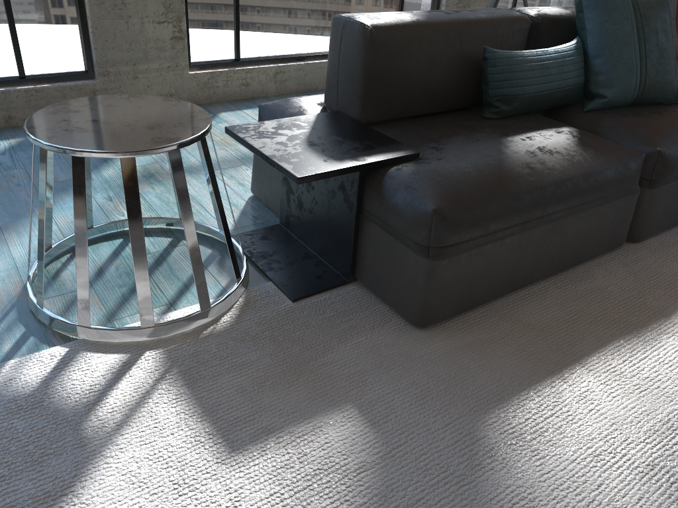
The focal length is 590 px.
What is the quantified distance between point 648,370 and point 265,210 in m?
1.33

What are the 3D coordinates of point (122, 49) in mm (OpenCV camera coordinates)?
(-1046, -988, 2831)

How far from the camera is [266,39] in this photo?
10.9 ft

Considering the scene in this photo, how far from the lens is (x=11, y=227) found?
1.93 meters

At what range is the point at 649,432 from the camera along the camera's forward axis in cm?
133

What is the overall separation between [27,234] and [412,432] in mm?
1399

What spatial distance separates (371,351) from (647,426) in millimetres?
662

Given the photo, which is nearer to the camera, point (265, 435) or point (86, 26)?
point (265, 435)

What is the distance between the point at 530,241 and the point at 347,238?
533 millimetres

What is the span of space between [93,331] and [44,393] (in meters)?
0.20

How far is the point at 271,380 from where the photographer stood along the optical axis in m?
1.40

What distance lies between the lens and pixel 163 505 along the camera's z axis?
3.59ft

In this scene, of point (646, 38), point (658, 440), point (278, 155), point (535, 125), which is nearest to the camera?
point (658, 440)

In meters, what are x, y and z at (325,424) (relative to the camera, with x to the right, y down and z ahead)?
(-0.03, 0.38, 1.29)

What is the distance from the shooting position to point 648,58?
7.20ft

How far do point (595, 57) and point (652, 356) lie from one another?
1.19m

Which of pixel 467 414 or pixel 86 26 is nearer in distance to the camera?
pixel 467 414

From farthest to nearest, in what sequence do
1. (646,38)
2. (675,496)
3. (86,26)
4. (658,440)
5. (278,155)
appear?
(86,26), (646,38), (278,155), (658,440), (675,496)

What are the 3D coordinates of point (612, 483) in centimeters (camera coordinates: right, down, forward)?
(56, 47, 121)

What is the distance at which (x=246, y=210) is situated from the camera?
216 cm

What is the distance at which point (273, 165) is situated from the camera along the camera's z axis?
1.56 metres

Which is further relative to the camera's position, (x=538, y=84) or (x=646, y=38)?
(x=646, y=38)

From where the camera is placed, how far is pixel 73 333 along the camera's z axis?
1.48 meters
